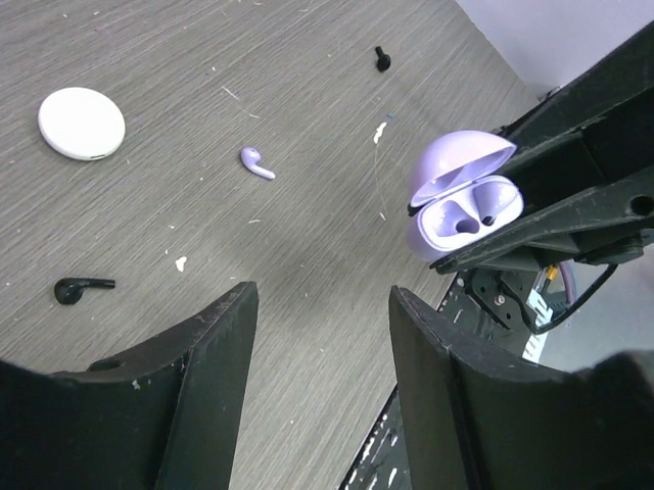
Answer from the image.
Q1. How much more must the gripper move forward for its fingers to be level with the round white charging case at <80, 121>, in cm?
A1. 14.5 cm

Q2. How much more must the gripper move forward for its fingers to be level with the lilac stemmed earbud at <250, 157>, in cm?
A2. 17.4 cm

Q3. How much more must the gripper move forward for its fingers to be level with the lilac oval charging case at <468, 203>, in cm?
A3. 2.9 cm

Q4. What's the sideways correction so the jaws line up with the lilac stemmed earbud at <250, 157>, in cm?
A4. Left 5.9 cm

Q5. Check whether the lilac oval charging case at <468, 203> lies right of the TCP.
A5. Yes

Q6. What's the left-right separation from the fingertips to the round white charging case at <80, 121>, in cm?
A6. Left 16.0 cm

